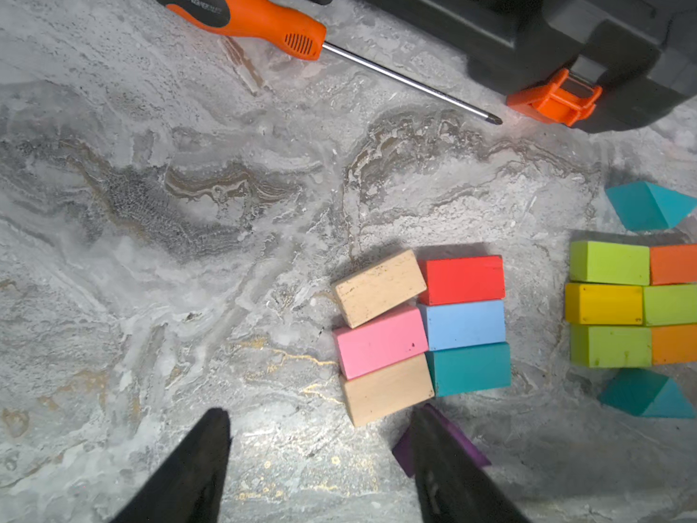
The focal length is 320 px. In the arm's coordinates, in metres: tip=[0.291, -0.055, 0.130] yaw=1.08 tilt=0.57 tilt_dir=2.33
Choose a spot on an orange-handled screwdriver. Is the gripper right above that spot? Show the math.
Orange-handled screwdriver: pixel (222, 5)
Where the gripper would land: (286, 341)
Offset right in the image ≈ -0.041 m
Offset up in the image ≈ 0.192 m
Image right, in the arm's axes = (cos(yaw), sin(yaw)) = (cos(1.08), sin(1.08)) = (0.471, 0.882)
Image up, in the arm's axes = (-sin(yaw), cos(yaw)) = (-0.882, 0.471)
Move = offset right * image right + offset up * image up = -0.041 * (0.471, 0.882) + 0.192 * (-0.882, 0.471) = (-0.189, 0.054) m
Target = tip + move = (0.291, -0.055) + (-0.189, 0.054) = (0.102, -0.001) m
Length of the move = sqrt((-0.189)^2 + 0.054^2) = 0.197 m
Lined up (within 0.02 m)? 0.197 >= 0.02, so no
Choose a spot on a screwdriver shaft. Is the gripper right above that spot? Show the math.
Screwdriver shaft: pixel (329, 46)
Where the gripper would land: (286, 341)
Offset right in the image ≈ 0.029 m
Offset up in the image ≈ 0.190 m
Image right, in the arm's axes = (cos(yaw), sin(yaw)) = (cos(1.08), sin(1.08)) = (0.471, 0.882)
Image up, in the arm's axes = (-sin(yaw), cos(yaw)) = (-0.882, 0.471)
Move = offset right * image right + offset up * image up = 0.029 * (0.471, 0.882) + 0.190 * (-0.882, 0.471) = (-0.154, 0.115) m
Target = tip + move = (0.291, -0.055) + (-0.154, 0.115) = (0.137, 0.060) m
Length of the move = sqrt((-0.154)^2 + 0.115^2) = 0.192 m
Lined up (within 0.02 m)? 0.192 >= 0.02, so no
